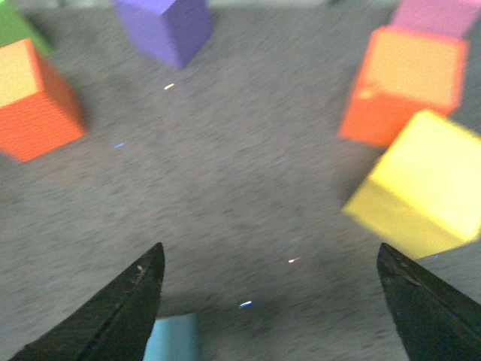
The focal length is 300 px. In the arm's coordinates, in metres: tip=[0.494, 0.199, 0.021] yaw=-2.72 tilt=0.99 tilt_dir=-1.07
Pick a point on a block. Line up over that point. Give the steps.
Block: at (418, 198)
Going straight down, the gripper lands at: (271, 291)
Offset right in the image: about 0.080 m
Offset up in the image: about 0.040 m
Image right, in the arm's axes = (cos(yaw), sin(yaw)) = (cos(-2.72), sin(-2.72)) = (-0.912, -0.409)
Image up, in the arm's axes = (-sin(yaw), cos(yaw)) = (0.409, -0.912)
Move = offset right * image right + offset up * image up = 0.080 * (-0.912, -0.409) + 0.040 * (0.409, -0.912) = (-0.057, -0.069) m
Target = tip + move = (0.494, 0.199) + (-0.057, -0.069) = (0.437, 0.130) m
Distance to move = sqrt((-0.057)^2 + (-0.069)^2) = 0.089 m
Lined up already (within 0.02 m)? 0.089 >= 0.02, so no
